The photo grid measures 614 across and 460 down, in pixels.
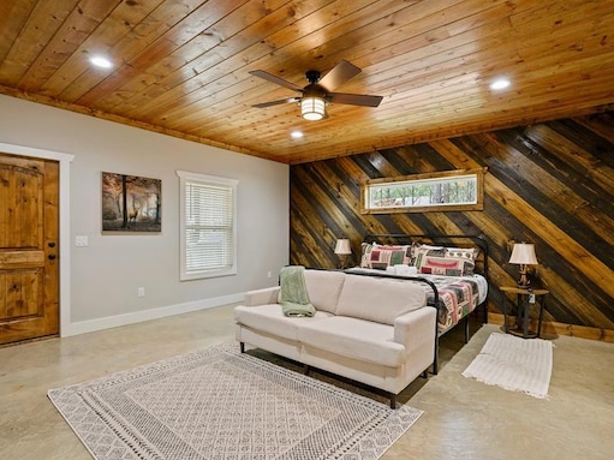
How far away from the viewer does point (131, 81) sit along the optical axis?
3.42 metres

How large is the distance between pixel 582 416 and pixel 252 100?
3.94 meters

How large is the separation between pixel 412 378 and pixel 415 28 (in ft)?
8.37

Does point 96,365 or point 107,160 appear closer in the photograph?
point 96,365

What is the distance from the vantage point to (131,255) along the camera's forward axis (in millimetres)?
4669

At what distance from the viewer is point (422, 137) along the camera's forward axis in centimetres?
516

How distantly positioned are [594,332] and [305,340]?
11.6ft

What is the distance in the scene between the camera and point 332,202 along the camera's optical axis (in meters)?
6.38

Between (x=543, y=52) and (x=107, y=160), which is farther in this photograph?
(x=107, y=160)

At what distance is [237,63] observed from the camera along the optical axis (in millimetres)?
2986

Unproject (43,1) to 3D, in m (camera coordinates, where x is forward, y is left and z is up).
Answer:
(2.28, 1.69, 1.47)

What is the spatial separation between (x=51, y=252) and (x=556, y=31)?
5220 mm

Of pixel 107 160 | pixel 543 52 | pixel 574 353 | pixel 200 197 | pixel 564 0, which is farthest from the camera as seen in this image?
pixel 200 197

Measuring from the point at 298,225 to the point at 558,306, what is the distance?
4.36 metres

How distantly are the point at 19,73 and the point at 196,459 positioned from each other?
3748 millimetres

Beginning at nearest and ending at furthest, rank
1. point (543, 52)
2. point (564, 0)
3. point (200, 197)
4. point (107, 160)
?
point (564, 0)
point (543, 52)
point (107, 160)
point (200, 197)

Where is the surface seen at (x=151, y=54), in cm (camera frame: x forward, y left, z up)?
(289, 128, 144)

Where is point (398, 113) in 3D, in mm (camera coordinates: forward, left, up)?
(4202, -1117, 1420)

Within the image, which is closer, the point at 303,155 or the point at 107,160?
the point at 107,160

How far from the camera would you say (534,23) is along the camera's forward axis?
92.7 inches

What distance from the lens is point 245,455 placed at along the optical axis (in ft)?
6.17

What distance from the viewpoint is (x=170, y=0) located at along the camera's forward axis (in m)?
2.21

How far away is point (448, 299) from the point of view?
3222mm
